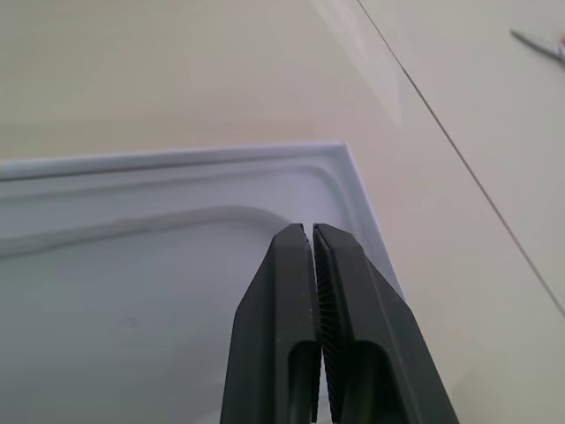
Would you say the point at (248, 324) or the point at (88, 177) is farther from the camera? The point at (88, 177)
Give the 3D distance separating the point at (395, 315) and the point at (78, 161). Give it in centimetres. 9.6 cm
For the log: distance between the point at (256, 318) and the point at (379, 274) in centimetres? 2.8 cm
